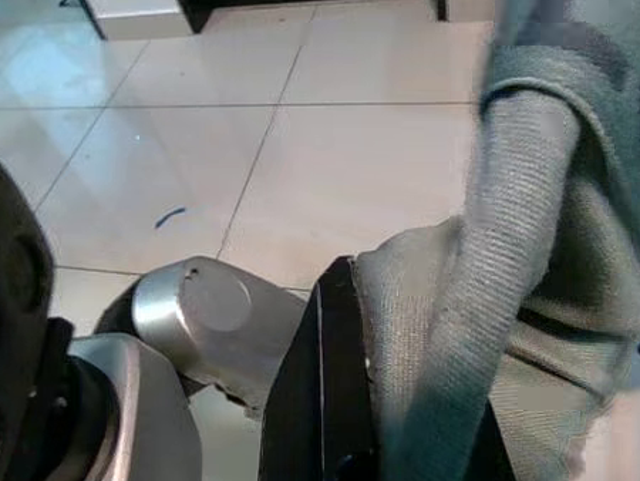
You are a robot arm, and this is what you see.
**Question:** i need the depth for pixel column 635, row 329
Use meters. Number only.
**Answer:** 0.109

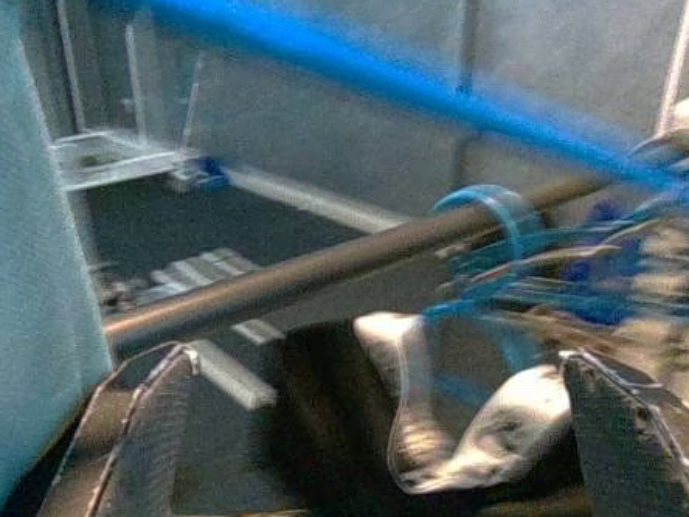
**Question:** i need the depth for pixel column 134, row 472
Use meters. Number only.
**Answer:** 0.077

